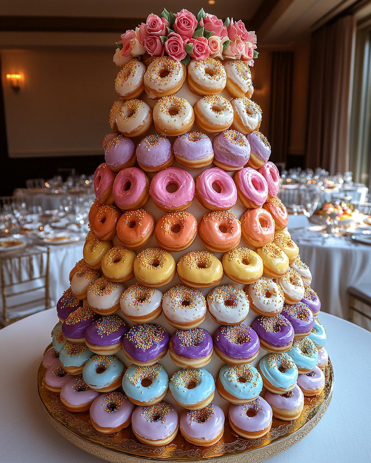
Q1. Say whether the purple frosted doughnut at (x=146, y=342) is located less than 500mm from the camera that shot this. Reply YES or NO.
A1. NO

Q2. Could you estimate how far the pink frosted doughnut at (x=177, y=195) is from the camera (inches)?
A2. Roughly 34.5in from the viewpoint.

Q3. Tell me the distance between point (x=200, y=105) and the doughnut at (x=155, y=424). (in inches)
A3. I'd say 21.0in.

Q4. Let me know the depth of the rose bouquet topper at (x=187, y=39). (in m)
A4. I'd estimate 0.906m.

